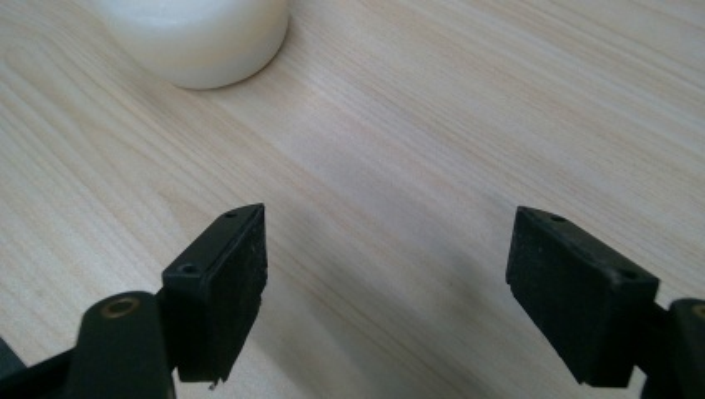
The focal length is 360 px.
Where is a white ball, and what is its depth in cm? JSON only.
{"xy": [195, 37], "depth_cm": 11.4}
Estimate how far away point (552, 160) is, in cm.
12.9
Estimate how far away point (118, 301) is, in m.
0.062
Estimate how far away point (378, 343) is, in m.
0.114
